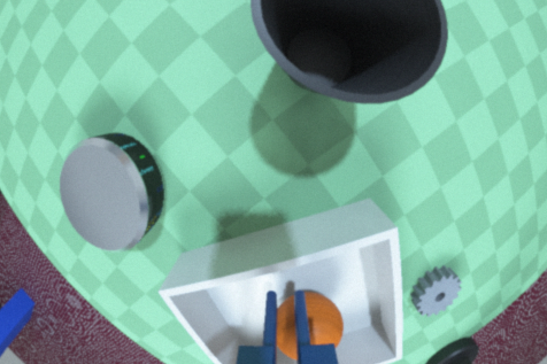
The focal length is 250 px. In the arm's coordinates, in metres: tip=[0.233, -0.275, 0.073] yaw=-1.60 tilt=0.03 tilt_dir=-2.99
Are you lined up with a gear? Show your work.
Gear: at (434, 286)
Where the gripper would land: (284, 268)
Offset right in the image ≈ 0.135 m
Offset up in the image ≈ -0.023 m
Image right, in the arm's axes = (cos(yaw), sin(yaw)) = (cos(-1.60), sin(-1.60)) = (-0.029, -1.000)
Image up, in the arm's axes = (-sin(yaw), cos(yaw)) = (1.000, -0.029)
Move = offset right * image right + offset up * image up = 0.135 * (-0.029, -1.000) + (-0.023) * (1.000, -0.029) = (-0.027, -0.134) m
New position = tip + move = (0.233, -0.275) + (-0.027, -0.134) = (0.206, -0.409) m
Distance to move = sqrt((-0.027)^2 + (-0.134)^2) = 0.137 m
Lined up (within 0.02 m)? 0.137 >= 0.02, so no
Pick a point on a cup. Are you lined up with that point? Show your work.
Cup: at (349, 19)
Where the gripper would land: (284, 268)
Offset right in the image ≈ 0.038 m
Offset up in the image ≈ 0.171 m
Image right, in the arm's axes = (cos(yaw), sin(yaw)) = (cos(-1.60), sin(-1.60)) = (-0.029, -1.000)
Image up, in the arm's axes = (-sin(yaw), cos(yaw)) = (1.000, -0.029)
Move = offset right * image right + offset up * image up = 0.038 * (-0.029, -1.000) + 0.171 * (1.000, -0.029) = (0.170, -0.043) m
New position = tip + move = (0.233, -0.275) + (0.170, -0.043) = (0.403, -0.318) m
Distance to move = sqrt(0.170^2 + (-0.043)^2) = 0.175 m
Lined up (within 0.02 m)? 0.175 >= 0.02, so no
